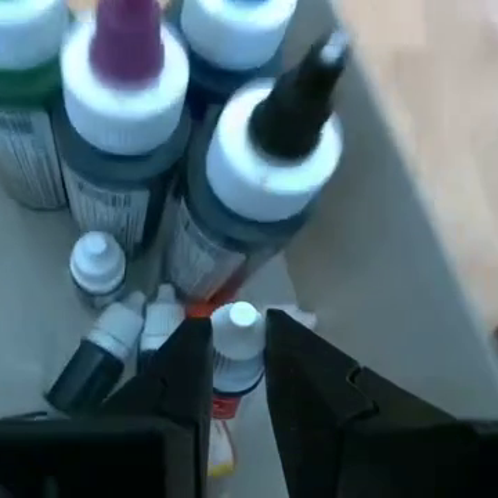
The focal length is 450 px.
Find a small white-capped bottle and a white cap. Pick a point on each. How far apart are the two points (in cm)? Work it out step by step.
Small white-capped bottle: at (97, 264), depth ≈ 13.5 cm
White cap: at (266, 187), depth ≈ 9.2 cm
Offset in the image plane ≈ 4.7 cm
Depth offset = 13.5 - 9.2 = 4.3 cm
Total distance = √(offset in the image plane² + depth offset²) = √(4.7² + 4.3²) = 6.4 cm
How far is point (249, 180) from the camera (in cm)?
9.2
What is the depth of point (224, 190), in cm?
10.0
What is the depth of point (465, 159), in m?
0.233
